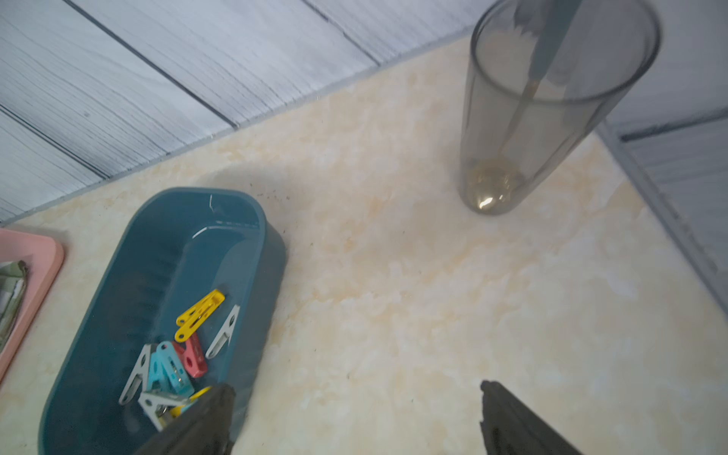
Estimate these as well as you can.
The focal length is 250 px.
Query: If the right half of the photo were blacked out, could you still see the yellow clothespin near 190,319?
Result: yes
Query: From the camera's view, to sweep the yellow clothespin near 190,319 away from the gripper, do you sweep to the right?
Result: no
Query: Going by the picture, should the red clothespin near 190,356 be shifted left or right to make it more off-centre?
Result: left
